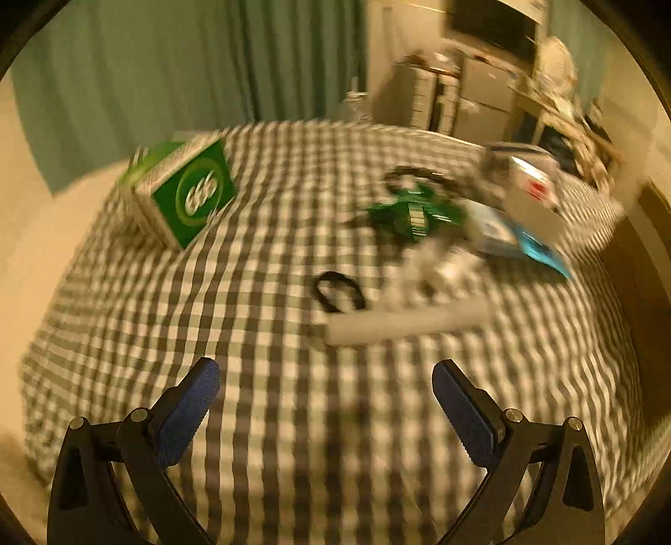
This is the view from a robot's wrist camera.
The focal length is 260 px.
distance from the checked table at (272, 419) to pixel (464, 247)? 193 mm
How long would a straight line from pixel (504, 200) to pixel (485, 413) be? 212 mm
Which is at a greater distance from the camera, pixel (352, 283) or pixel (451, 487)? pixel (352, 283)
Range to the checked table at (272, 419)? 138 mm
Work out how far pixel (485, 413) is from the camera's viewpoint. 64 mm
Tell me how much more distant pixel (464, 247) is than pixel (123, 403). 58 mm
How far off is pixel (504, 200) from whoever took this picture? 191 mm
